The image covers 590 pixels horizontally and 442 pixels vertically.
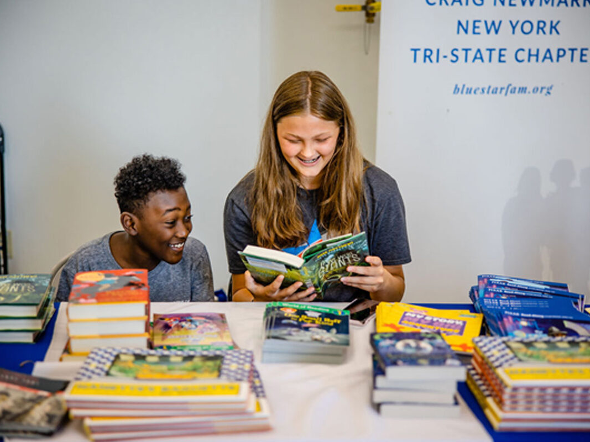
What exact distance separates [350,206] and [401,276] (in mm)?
320

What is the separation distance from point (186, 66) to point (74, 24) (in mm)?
668

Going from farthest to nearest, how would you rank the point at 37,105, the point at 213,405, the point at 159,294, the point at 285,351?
the point at 37,105 → the point at 159,294 → the point at 285,351 → the point at 213,405

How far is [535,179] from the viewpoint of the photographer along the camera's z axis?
2.86m

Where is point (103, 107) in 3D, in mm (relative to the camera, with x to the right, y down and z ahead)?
(-1122, -666, 3434)

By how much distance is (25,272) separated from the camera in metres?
3.58

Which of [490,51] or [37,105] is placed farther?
[37,105]

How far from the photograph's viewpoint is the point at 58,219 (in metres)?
3.59

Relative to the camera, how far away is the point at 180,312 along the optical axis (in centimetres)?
167

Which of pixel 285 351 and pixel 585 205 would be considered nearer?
pixel 285 351

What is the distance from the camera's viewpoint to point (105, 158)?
3487mm

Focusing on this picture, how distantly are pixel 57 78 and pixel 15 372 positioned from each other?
8.50 feet

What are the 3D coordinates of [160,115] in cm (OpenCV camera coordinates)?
(-80, -63, 345)

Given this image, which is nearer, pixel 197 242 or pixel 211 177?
pixel 197 242

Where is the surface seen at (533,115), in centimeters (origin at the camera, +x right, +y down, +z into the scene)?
(116, -51, 282)

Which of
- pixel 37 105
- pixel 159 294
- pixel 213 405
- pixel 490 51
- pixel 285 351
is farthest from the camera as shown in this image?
pixel 37 105

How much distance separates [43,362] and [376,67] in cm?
269

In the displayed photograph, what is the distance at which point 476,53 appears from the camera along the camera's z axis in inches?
109

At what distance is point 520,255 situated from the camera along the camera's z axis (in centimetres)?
292

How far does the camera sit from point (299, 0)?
344cm

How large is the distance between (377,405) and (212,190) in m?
2.56

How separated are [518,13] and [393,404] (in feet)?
7.36

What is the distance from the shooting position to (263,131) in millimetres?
1963
